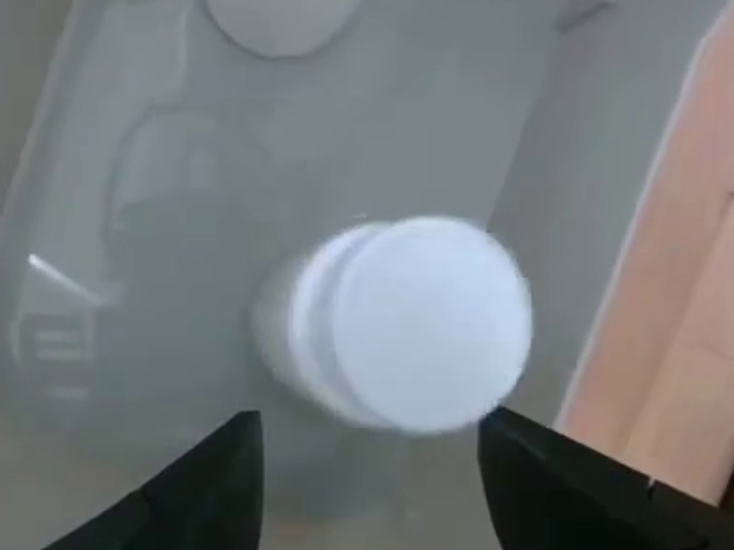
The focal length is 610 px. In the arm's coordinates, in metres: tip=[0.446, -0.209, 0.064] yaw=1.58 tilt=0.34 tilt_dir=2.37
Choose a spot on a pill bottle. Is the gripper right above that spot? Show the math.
Pill bottle: pixel (397, 329)
Going straight down, the gripper lands at: (300, 372)
Gap right in the image ≈ 0.000 m
Gap up in the image ≈ 0.019 m
Image right, in the arm's axes = (cos(yaw), sin(yaw)) = (cos(1.58), sin(1.58)) = (-0.009, 1.000)
Image up, in the arm's axes = (-sin(yaw), cos(yaw)) = (-1.000, -0.009)
Move = gap right · image right + gap up · image up = 0.000 · (-0.009, 1.000) + 0.019 · (-1.000, -0.009) = (-0.019, 0.000) m
Target = tip + move = (0.446, -0.209) + (-0.019, 0.000) = (0.427, -0.209) m
Length of the move = √((-0.019)² + 0.000²) = 0.019 m
Lined up (within 0.02 m)? 0.019 < 0.02, so yes
